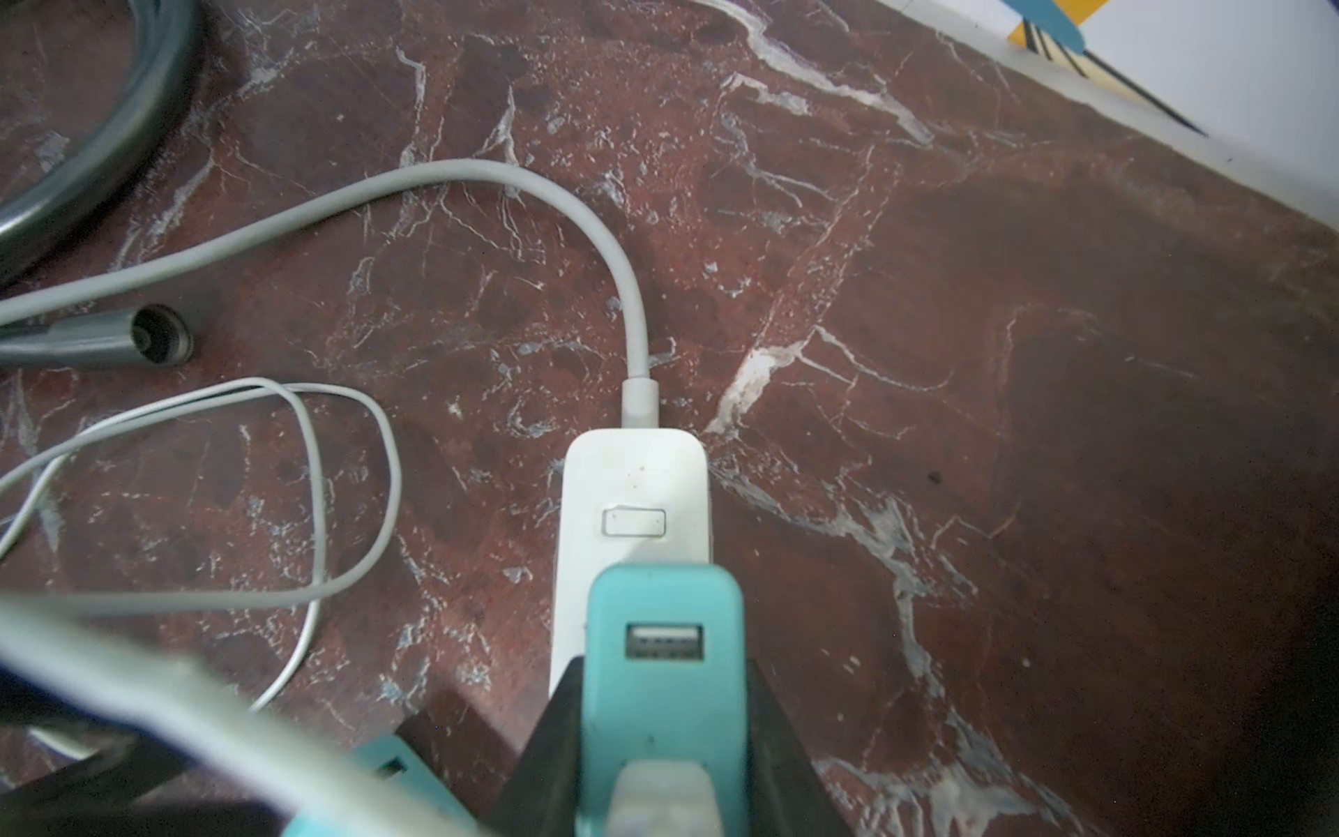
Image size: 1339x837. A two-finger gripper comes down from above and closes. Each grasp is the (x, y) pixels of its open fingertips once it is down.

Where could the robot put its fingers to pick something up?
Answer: [[564, 268], [635, 223]]

